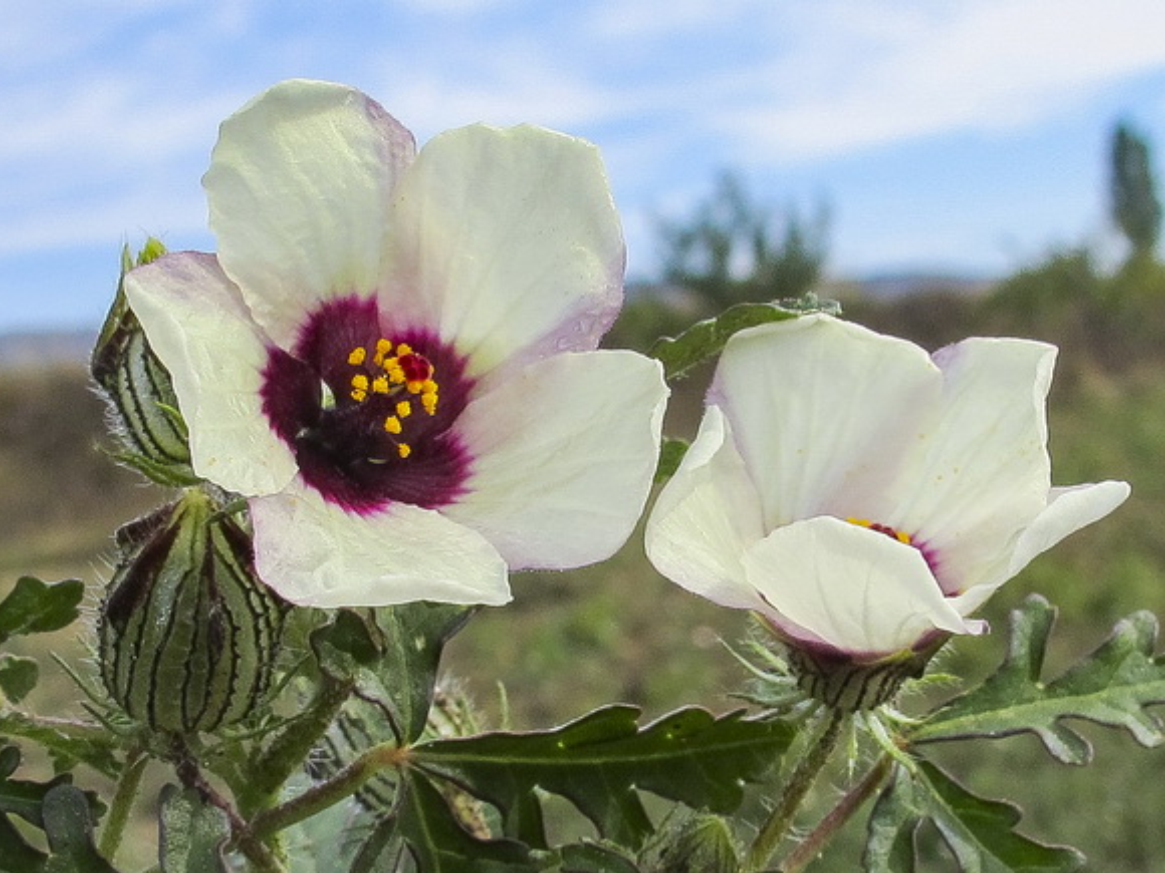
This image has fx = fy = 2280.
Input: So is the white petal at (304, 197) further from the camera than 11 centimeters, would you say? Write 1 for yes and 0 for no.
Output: 1
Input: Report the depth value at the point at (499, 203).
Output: 20.1 centimeters
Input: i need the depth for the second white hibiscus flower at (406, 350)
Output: 20.9 centimeters
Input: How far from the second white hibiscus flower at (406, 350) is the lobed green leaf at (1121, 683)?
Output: 8.0 centimeters
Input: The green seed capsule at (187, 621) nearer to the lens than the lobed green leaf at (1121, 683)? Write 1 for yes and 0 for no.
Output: 1
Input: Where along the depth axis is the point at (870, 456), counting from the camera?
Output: 22.0 centimeters
